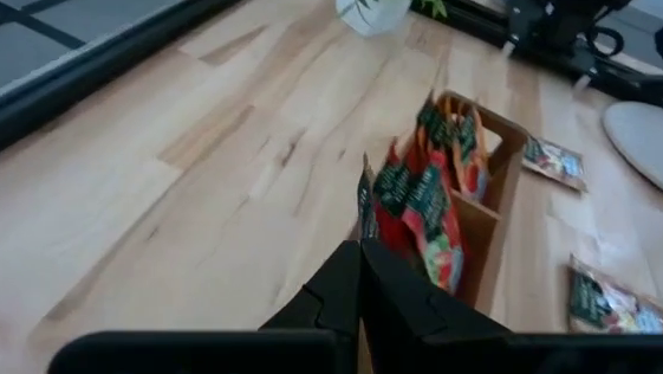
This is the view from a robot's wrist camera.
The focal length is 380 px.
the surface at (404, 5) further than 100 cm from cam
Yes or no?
no
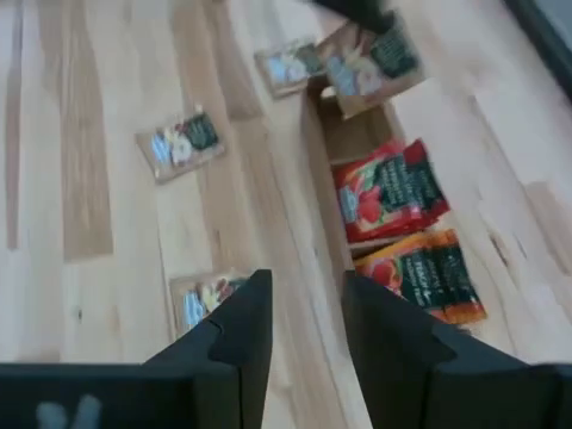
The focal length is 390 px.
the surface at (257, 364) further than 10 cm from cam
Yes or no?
no
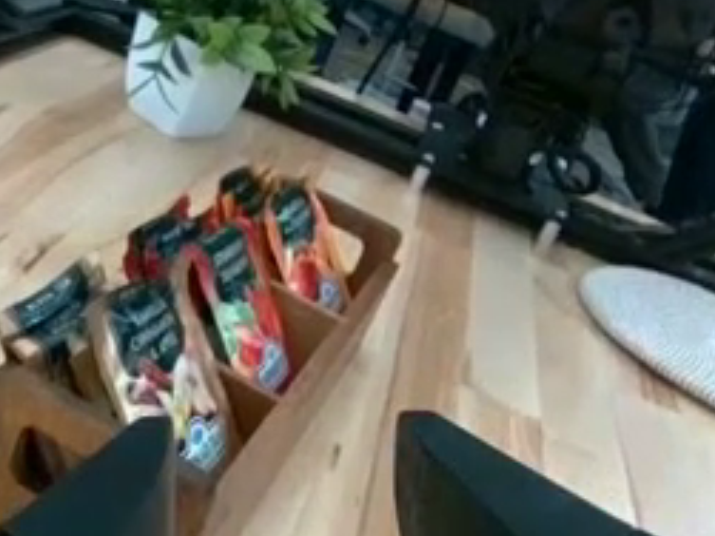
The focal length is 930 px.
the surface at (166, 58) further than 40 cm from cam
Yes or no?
yes
